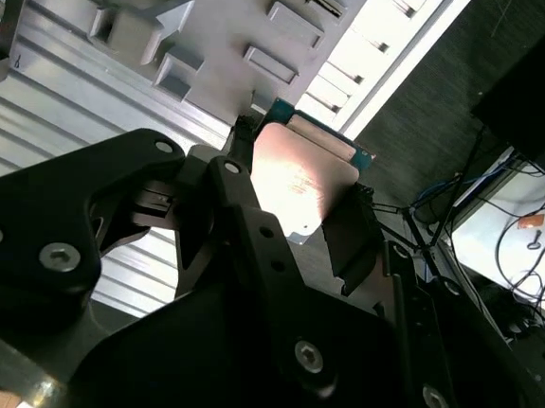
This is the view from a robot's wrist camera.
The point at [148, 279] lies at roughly 57.2 cm from the camera.
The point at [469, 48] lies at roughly 117.5 cm from the camera.
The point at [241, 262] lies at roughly 8.0 cm from the camera.
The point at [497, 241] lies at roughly 143.6 cm from the camera.
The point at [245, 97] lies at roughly 41.0 cm from the camera.
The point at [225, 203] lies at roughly 9.3 cm from the camera.
